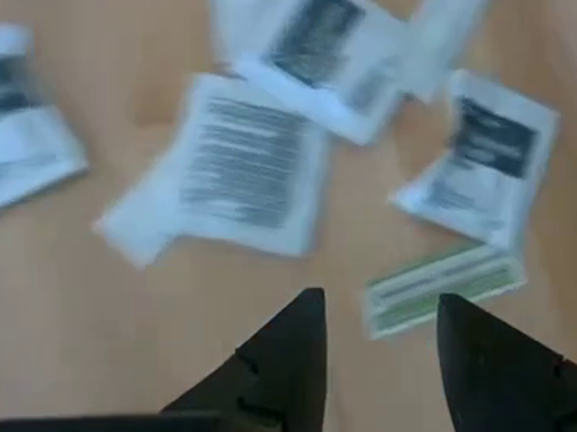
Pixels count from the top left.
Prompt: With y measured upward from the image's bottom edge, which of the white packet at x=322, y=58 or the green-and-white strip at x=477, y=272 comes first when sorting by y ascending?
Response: the green-and-white strip

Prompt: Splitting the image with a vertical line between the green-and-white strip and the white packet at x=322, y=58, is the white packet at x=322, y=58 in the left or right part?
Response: left

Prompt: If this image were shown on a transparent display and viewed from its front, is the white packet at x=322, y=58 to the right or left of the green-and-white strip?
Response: left

